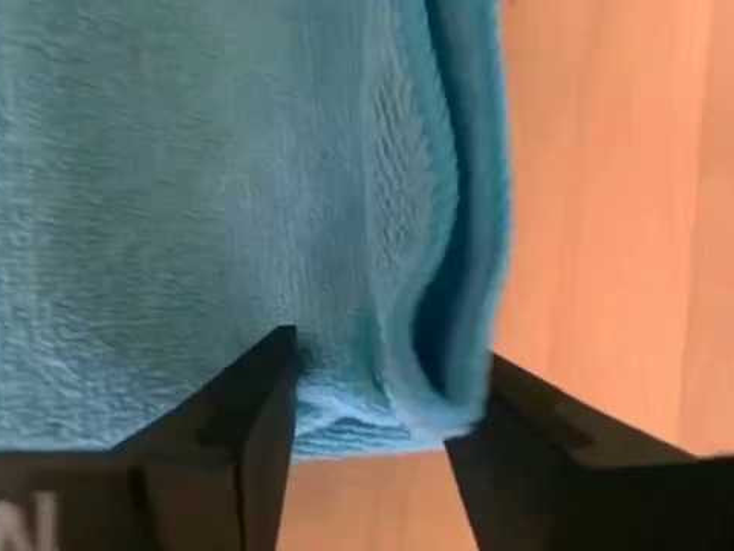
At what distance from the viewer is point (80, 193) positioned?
106 mm

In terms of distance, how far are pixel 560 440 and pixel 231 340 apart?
2.78 inches

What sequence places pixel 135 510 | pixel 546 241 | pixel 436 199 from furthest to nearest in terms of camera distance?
pixel 546 241
pixel 436 199
pixel 135 510

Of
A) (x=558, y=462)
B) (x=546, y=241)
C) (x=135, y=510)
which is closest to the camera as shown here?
(x=135, y=510)

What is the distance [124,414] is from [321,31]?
0.096m

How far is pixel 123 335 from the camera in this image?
0.347 feet

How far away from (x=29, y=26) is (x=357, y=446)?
0.386 feet

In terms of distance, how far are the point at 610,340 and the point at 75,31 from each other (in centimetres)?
16.8

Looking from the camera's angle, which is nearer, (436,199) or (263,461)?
(263,461)

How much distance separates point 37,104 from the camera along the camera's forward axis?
103mm

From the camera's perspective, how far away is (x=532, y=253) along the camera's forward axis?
0.155 metres

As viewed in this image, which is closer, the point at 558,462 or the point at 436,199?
the point at 558,462

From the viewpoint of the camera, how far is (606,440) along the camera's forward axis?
6.4cm

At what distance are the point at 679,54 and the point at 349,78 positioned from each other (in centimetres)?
13.2

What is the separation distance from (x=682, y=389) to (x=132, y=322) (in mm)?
166

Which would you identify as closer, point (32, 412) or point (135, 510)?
point (135, 510)

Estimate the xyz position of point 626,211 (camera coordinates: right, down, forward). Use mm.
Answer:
(82, -20, 167)

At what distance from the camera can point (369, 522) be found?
134 mm

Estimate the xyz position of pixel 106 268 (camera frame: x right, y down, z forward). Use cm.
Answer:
(-5.8, -0.2, 10.6)

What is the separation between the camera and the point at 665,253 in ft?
0.558

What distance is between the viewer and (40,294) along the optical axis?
10.2cm

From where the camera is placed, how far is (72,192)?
10.5cm

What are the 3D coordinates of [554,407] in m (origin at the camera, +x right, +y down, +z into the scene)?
(0.026, 0.019, 0.073)
